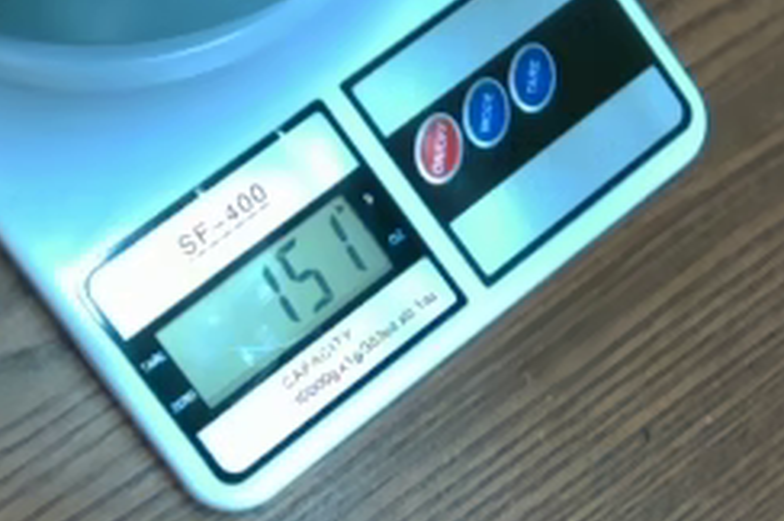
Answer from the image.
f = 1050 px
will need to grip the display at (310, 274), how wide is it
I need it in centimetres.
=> 2.1 cm
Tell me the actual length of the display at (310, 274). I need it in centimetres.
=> 5.2 cm
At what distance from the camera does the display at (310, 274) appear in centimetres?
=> 22.7 cm
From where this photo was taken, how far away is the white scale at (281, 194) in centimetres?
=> 22.7 cm
